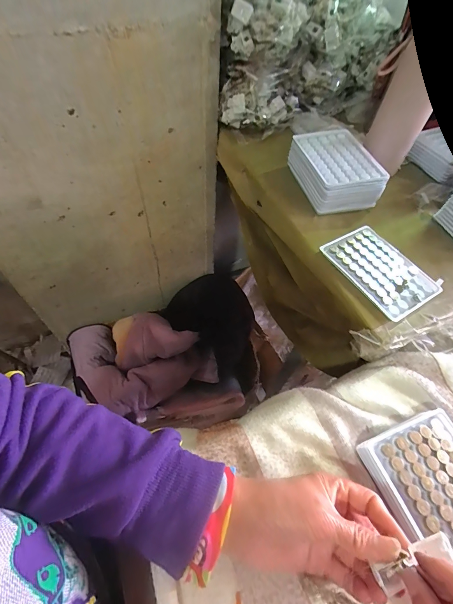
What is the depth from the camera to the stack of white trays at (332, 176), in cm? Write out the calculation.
Edges: (291, 173), (388, 173)
Actual span parallel to the image plane: about 14.4 cm
Apparent span = 388 - 291 = 97 px
Focal length: about 310 px
Depth = focal length * actual span / apparent span = 310 * 14.4 / 97 = 46.0 cm
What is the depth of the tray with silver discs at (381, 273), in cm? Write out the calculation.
Edges: (346, 233), (421, 306)
Actual span parallel to the image plane: about 13.1 cm
Apparent span = sqrt((421 - 346)^2 + (306 - 233)^2) = 105 px
Depth = focal length * actual span / apparent span = 310 * 13.1 / 105 = 38.7 cm
